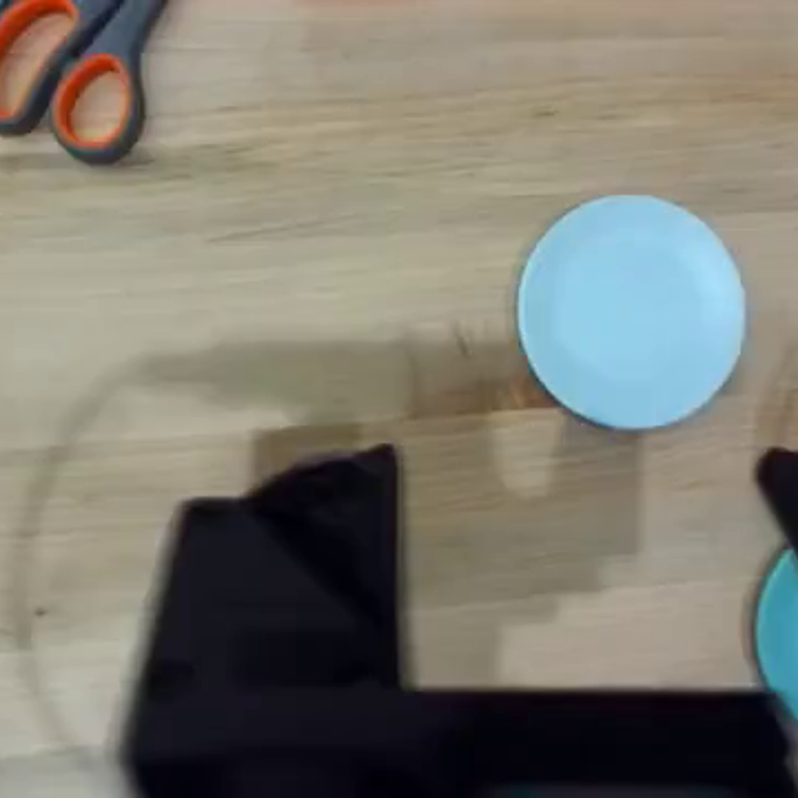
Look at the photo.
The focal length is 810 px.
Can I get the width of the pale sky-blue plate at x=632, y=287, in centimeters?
11.4 cm.
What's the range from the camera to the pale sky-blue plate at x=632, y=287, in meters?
0.400 m.
